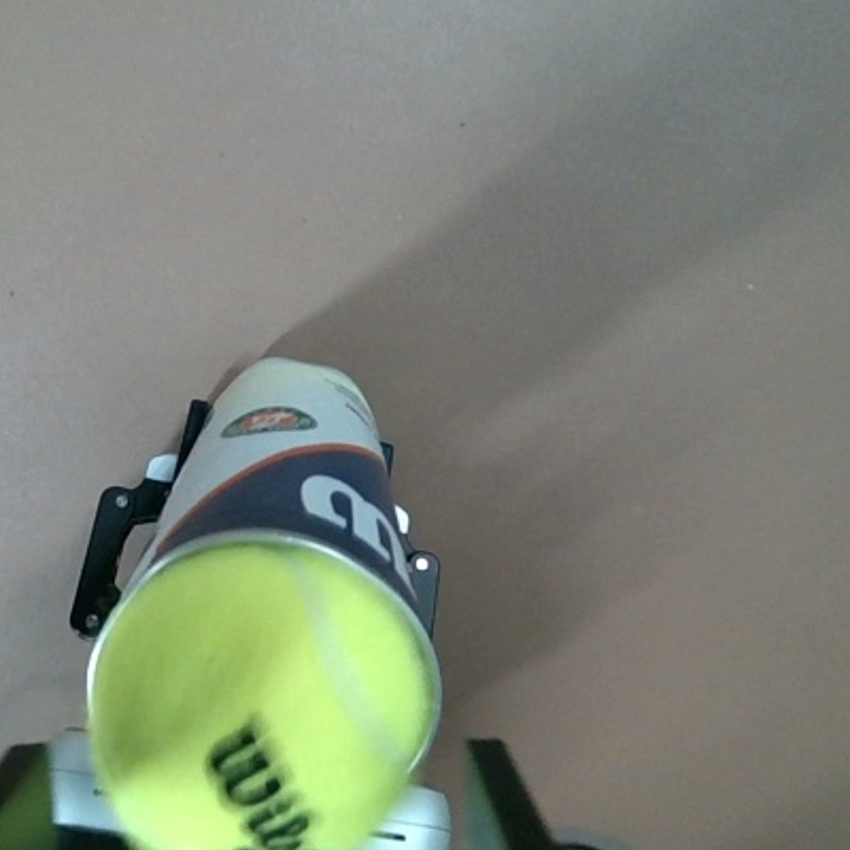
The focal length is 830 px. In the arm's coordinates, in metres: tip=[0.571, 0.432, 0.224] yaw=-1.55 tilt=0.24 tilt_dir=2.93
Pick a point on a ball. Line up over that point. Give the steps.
Ball: at (266, 719)
Spot straight below the gripper: (258, 766)
Error right in the picture ~ 0.005 m
Error up in the picture ~ 0.028 m
Picture right, in the arm's axes = (cos(yaw), sin(yaw)) = (cos(-1.55), sin(-1.55)) = (0.021, -1.000)
Picture up, in the arm's axes = (-sin(yaw), cos(yaw)) = (1.000, 0.021)
Move = error right * picture right + error up * picture up = 0.005 * (0.021, -1.000) + 0.028 * (1.000, 0.021) = (0.028, -0.004) m
Goal = tip + move = (0.571, 0.432) + (0.028, -0.004) = (0.599, 0.428) m
Length of the move = sqrt(0.028**2 + (-0.004)**2) = 0.028 m
Lined up before the move (within 0.02 m)? 0.028 >= 0.02, so no
